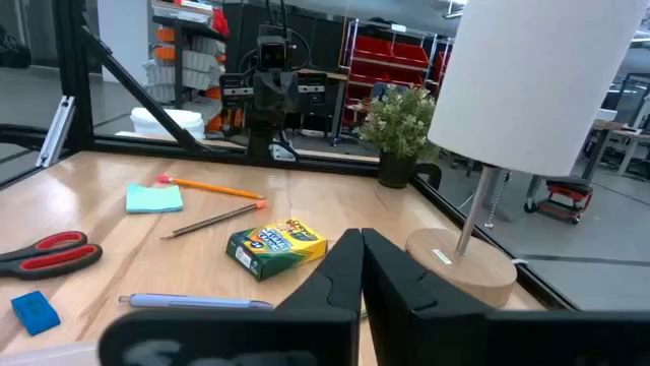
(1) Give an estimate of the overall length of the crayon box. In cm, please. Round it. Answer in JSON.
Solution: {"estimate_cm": 11}
